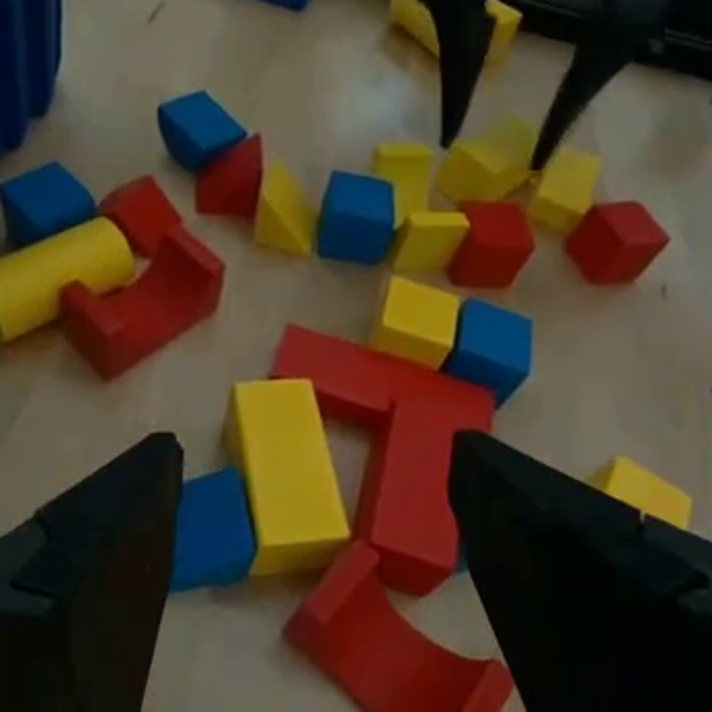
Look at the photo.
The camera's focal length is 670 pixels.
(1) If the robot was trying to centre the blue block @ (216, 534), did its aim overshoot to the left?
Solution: no
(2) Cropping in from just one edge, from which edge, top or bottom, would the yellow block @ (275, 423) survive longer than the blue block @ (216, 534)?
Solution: bottom
